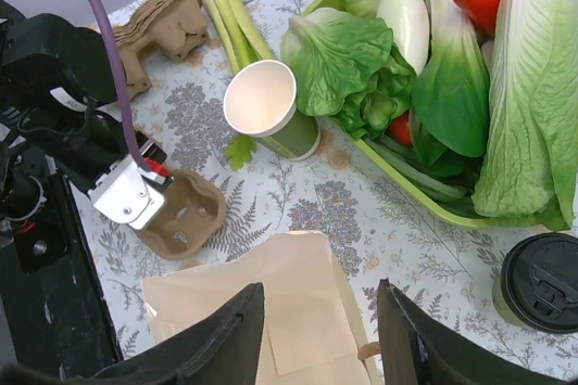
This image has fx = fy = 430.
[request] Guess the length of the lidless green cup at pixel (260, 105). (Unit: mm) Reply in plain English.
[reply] I'd guess 114 millimeters.
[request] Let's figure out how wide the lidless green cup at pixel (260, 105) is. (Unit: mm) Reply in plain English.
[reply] Around 70 millimeters, I'd say.
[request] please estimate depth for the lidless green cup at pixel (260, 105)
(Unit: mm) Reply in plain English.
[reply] Roughly 472 millimeters.
